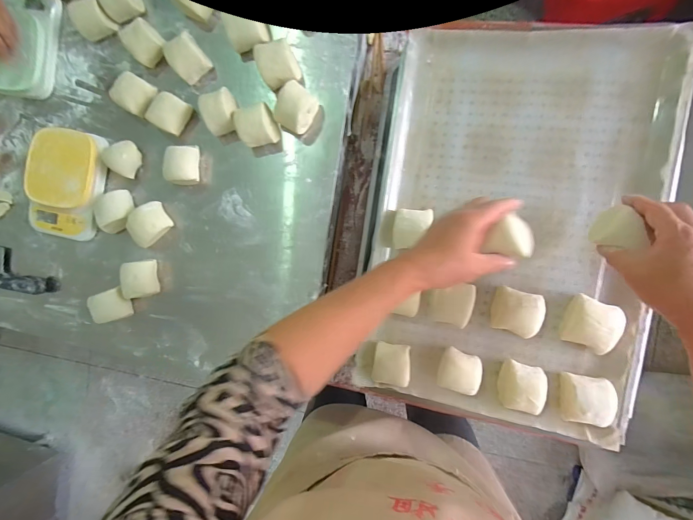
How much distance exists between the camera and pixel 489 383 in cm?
48.3

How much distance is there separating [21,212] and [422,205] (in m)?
0.79

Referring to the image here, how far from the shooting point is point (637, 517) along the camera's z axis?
930 mm

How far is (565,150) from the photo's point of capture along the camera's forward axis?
0.46 meters

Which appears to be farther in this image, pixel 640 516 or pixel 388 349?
pixel 640 516

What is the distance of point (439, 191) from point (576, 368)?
0.33 meters

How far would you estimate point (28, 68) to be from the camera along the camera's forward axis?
1.894 ft

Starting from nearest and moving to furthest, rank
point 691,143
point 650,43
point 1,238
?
1. point 650,43
2. point 1,238
3. point 691,143

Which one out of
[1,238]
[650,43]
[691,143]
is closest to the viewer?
[650,43]

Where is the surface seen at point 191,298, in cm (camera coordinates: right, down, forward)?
(-27.8, 7.0, 55.1)

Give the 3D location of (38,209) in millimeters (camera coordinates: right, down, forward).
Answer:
(-587, -96, 586)

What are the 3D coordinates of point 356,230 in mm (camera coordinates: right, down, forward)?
(19, -59, 612)

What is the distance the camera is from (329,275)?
617 mm

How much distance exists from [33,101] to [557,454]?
5.935ft

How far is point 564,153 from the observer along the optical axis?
18.22 inches

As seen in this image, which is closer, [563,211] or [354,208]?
[563,211]

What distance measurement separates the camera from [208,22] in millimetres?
527

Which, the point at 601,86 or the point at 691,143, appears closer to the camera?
the point at 601,86

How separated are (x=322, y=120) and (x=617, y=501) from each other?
143.3 centimetres

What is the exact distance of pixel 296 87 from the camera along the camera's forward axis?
1.518 feet

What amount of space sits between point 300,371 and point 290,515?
0.11 meters

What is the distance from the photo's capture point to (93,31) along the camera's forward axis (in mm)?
546

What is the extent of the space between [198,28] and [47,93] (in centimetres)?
32.8
